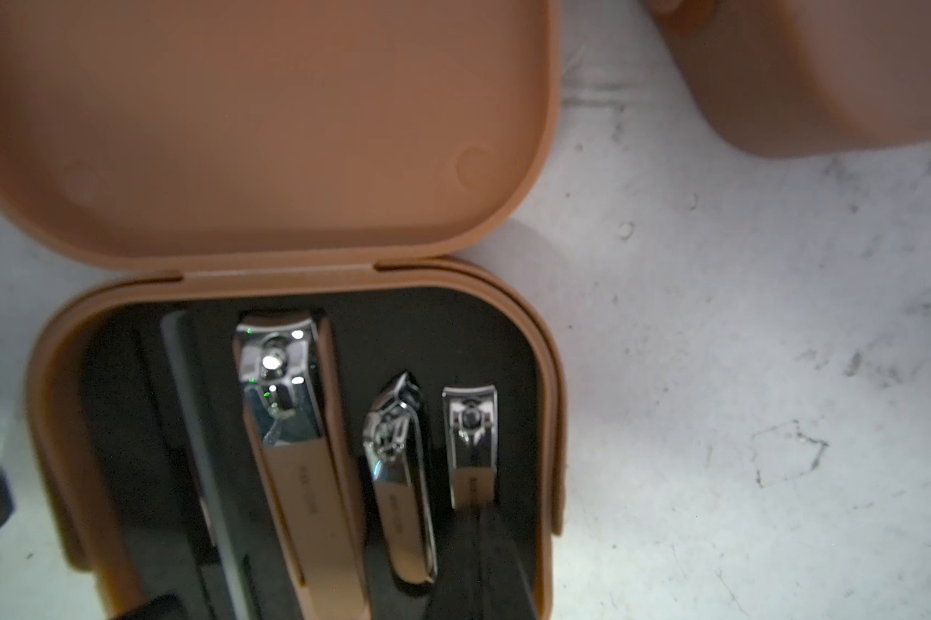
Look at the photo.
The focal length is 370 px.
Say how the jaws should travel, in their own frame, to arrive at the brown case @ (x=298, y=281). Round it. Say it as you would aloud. Three centimetres to the left, six centimetres up, zero centimetres forward.
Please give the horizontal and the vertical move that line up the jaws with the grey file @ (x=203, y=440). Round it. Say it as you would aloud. Six centimetres to the left, three centimetres up.
